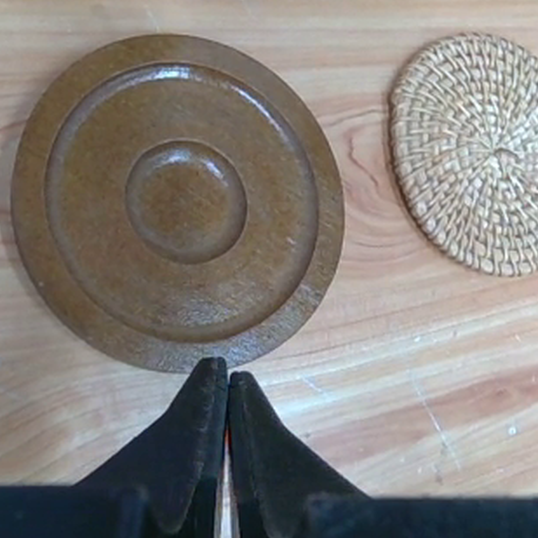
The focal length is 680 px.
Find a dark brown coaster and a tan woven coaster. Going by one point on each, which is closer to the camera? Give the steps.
Dark brown coaster: at (180, 216), depth ≈ 21.9 cm
Tan woven coaster: at (490, 159), depth ≈ 26.7 cm
Compare the depths: 21.9 < 26.7
Closer: dark brown coaster
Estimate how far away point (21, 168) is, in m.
0.201
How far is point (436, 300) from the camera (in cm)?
25.9
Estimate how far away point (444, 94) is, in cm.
26.3
